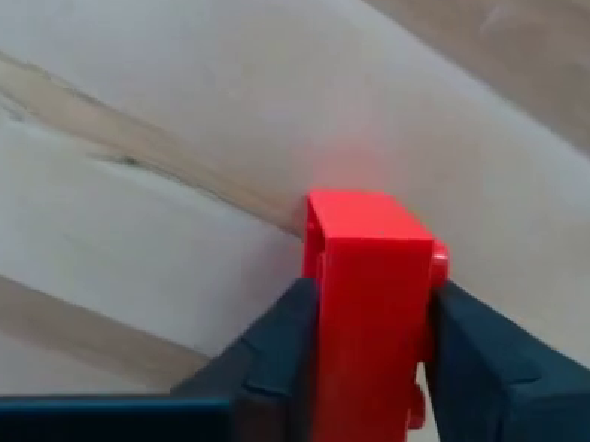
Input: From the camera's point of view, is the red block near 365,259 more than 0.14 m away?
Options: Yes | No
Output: No
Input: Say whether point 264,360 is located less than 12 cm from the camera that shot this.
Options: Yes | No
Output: Yes
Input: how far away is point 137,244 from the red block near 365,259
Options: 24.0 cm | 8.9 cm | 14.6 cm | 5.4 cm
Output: 5.4 cm
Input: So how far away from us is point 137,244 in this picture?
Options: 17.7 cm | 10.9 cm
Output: 10.9 cm
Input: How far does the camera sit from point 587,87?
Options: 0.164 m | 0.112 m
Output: 0.112 m
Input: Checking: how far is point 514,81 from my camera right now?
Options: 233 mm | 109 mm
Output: 109 mm
